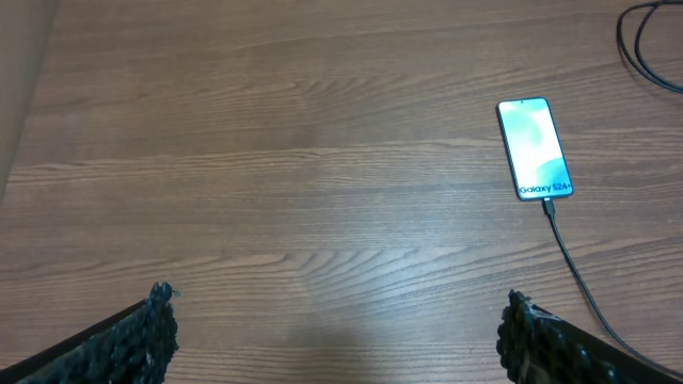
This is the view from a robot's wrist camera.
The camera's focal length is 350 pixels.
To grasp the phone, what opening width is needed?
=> That'd be about 7.7 centimetres.
